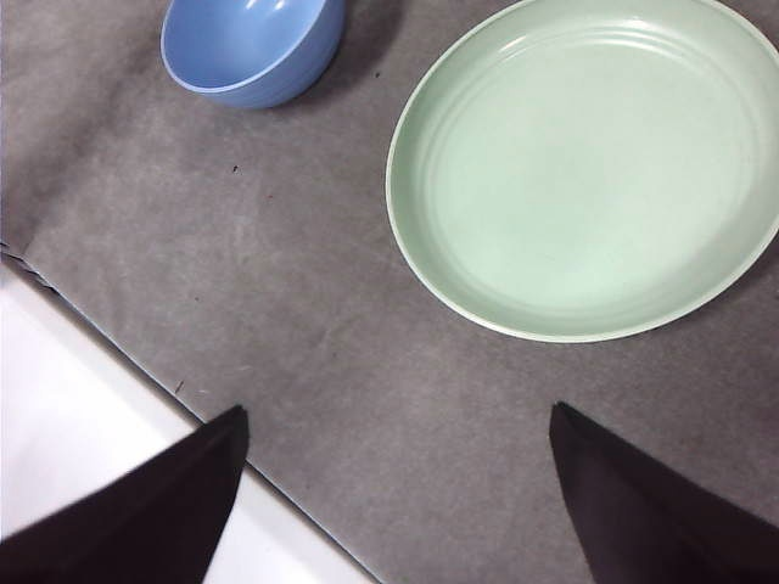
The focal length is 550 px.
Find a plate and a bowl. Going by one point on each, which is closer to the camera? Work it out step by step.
Plate: at (584, 164), depth ≈ 30.0 cm
Bowl: at (250, 50), depth ≈ 42.1 cm
Compare the depths: 30.0 < 42.1
Answer: plate
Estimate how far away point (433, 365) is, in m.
0.301
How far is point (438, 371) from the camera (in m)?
0.299
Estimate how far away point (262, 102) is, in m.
0.368
